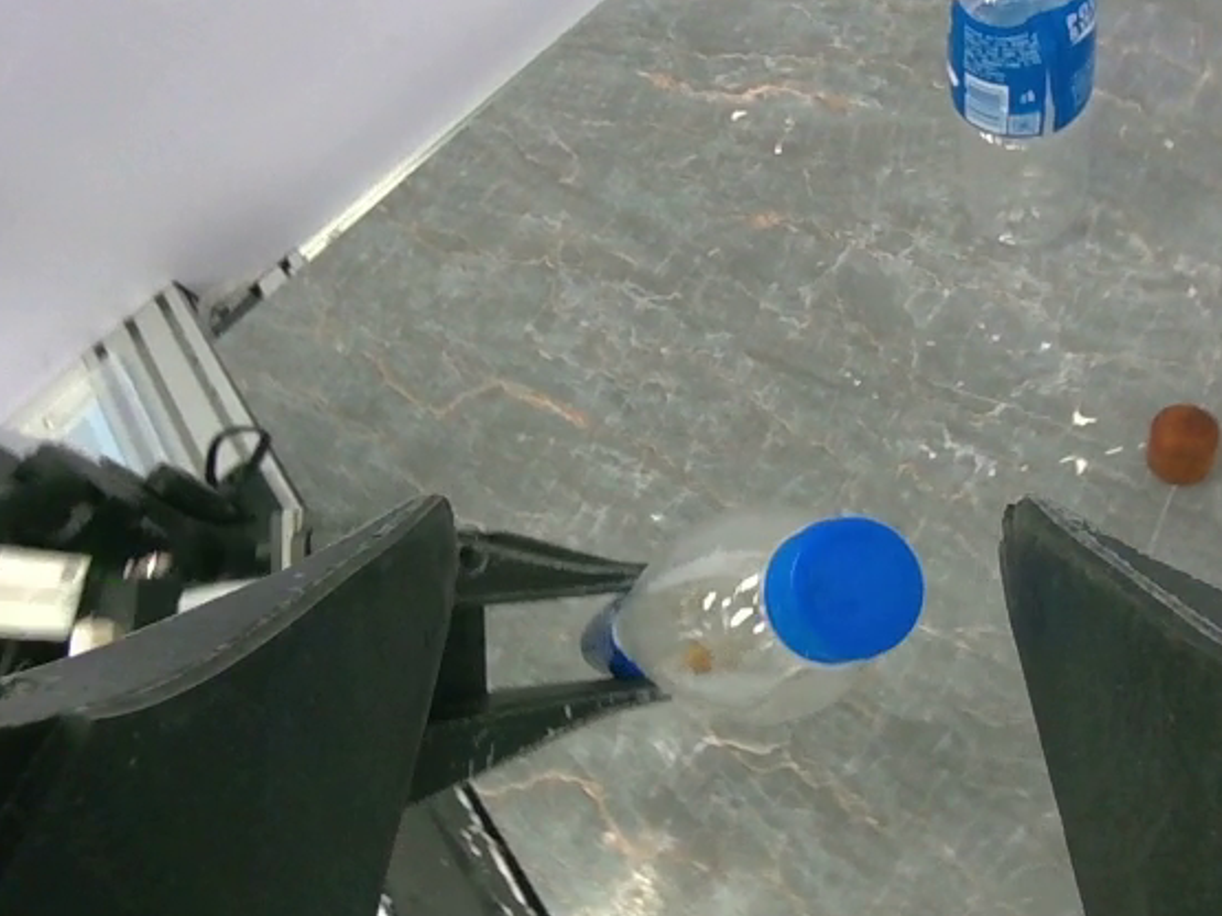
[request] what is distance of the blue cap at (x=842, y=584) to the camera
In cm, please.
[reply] I'd say 19.3 centimetres.
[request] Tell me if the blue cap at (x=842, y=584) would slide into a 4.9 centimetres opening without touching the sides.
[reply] Yes
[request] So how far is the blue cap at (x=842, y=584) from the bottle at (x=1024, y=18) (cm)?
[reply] Close to 29.2 centimetres.
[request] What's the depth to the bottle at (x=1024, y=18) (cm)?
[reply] 38.8 centimetres or so.
